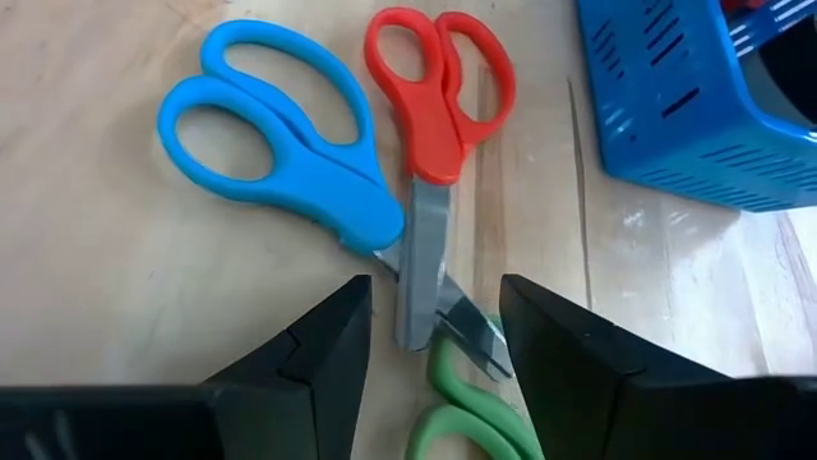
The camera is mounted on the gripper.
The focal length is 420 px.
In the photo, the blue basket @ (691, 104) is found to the right of the gripper.
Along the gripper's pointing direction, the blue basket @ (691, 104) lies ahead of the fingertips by 1.2 inches.
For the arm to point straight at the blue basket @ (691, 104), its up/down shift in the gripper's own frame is 1.8 inches up.
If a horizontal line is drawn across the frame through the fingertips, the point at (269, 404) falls below it.
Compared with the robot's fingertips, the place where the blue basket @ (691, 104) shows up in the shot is higher.
